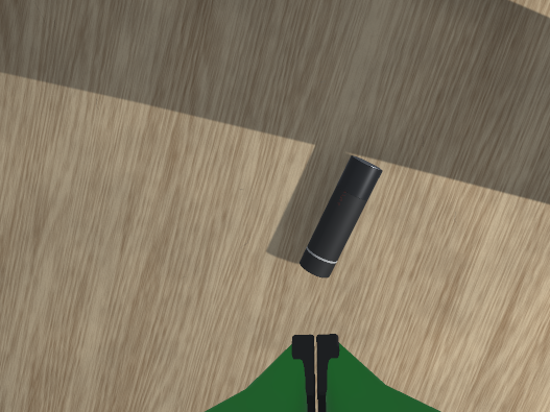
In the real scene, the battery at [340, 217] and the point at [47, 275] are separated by 178 millimeters, point to point.
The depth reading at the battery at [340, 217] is 239 millimeters.
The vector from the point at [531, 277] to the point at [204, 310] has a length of 187 millimeters.
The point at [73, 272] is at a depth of 290 millimeters.
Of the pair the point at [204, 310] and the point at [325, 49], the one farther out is the point at [204, 310].
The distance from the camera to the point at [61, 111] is 271 millimeters.
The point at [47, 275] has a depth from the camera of 293 millimeters.
